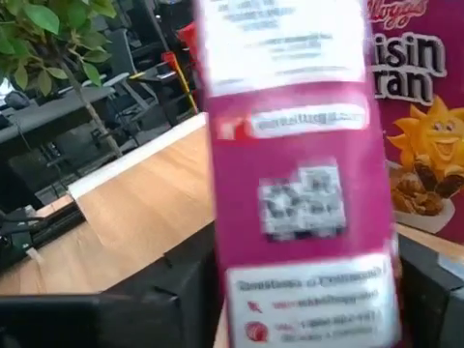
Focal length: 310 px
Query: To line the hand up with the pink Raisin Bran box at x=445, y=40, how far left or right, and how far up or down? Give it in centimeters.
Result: right: 5.1cm; up: 6.1cm
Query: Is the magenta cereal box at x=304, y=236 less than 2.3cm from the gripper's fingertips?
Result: no
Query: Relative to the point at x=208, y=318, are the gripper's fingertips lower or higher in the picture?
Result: higher
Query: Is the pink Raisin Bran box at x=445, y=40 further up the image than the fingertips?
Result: yes
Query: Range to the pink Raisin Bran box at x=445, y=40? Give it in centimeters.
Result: 10.7cm
